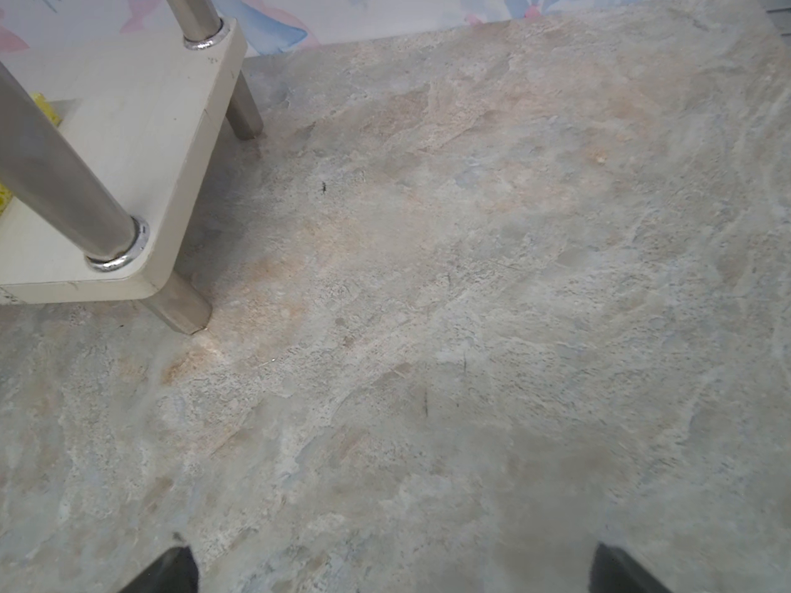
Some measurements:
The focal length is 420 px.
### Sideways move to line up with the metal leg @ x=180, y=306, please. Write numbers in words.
eleven centimetres to the left

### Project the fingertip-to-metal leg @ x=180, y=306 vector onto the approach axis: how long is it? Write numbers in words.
fifteen centimetres

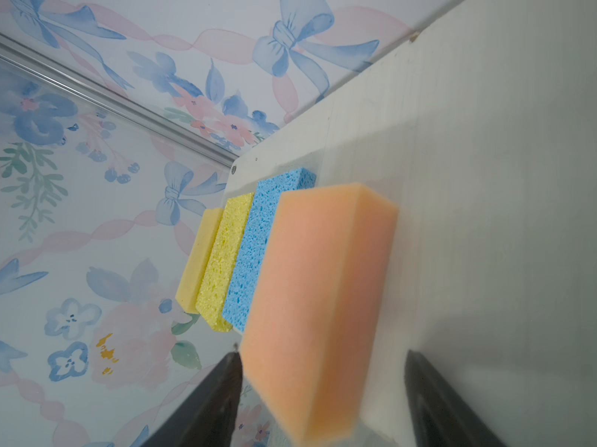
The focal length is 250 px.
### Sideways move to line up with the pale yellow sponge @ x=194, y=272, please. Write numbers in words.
fifteen centimetres to the left

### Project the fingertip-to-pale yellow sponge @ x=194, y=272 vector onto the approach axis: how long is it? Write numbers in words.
eighteen centimetres

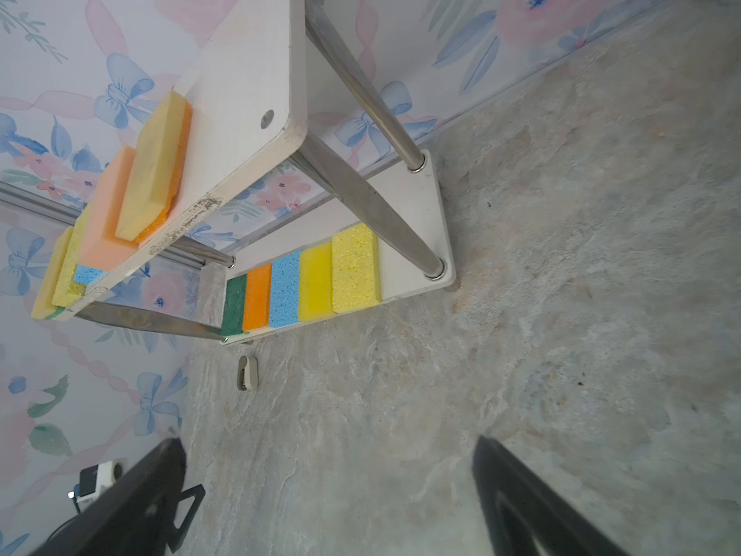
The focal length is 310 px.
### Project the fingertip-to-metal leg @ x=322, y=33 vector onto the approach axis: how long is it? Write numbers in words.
thirty centimetres

